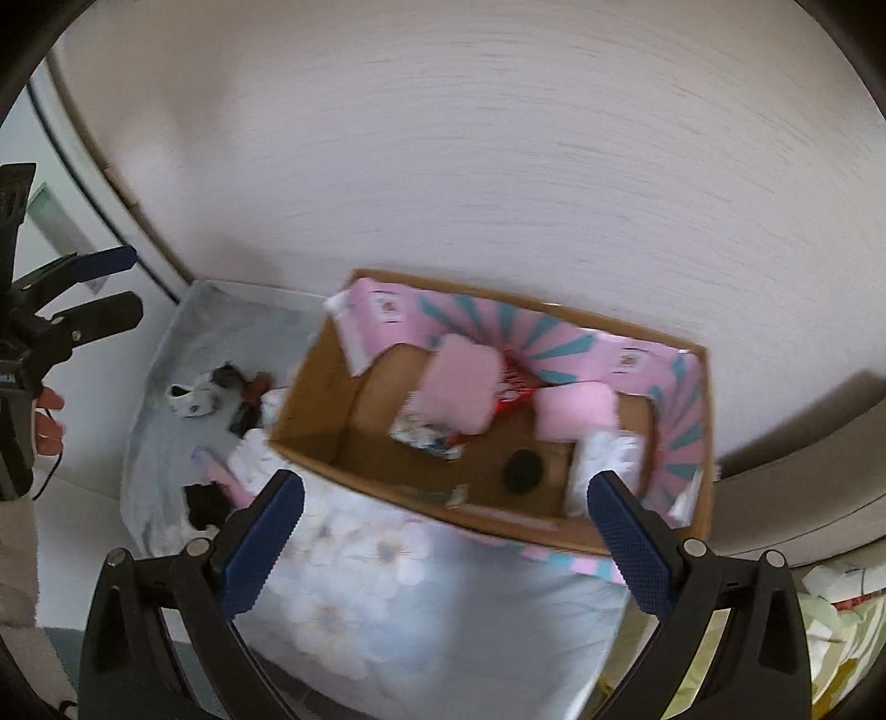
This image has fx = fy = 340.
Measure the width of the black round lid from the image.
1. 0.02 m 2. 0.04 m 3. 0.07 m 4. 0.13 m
2
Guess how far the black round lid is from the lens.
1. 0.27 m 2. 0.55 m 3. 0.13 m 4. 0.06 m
1
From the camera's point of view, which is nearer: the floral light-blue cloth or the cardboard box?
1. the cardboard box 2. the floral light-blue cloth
2
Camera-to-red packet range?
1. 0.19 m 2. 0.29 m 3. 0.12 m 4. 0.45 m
2
